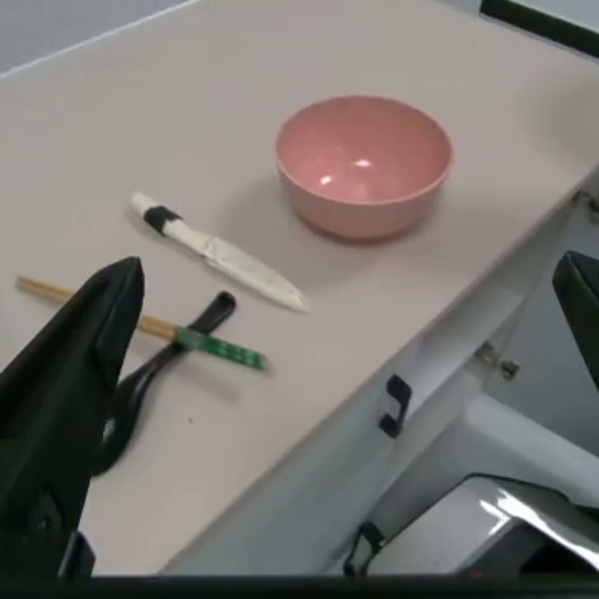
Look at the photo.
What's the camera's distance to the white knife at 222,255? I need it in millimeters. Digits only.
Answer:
465
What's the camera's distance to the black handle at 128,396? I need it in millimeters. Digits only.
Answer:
364
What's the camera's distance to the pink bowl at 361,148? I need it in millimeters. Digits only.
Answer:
529
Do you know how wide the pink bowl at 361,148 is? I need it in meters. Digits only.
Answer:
0.145
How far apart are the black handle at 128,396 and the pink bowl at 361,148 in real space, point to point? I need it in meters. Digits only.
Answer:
0.319
